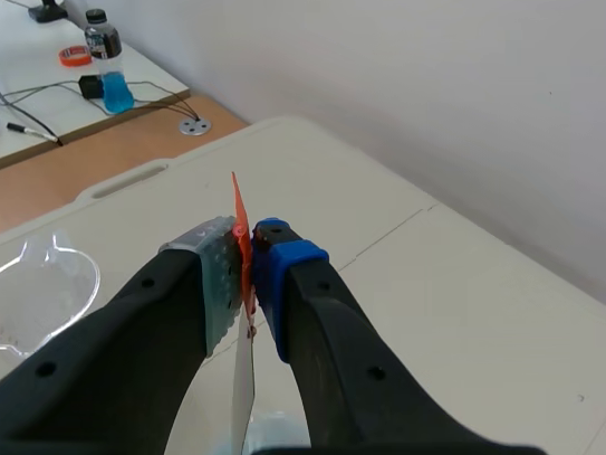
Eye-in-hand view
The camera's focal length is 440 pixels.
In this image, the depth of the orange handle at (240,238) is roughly 12.1 cm.
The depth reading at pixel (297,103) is 86.7 cm.
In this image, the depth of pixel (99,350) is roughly 6.7 cm.
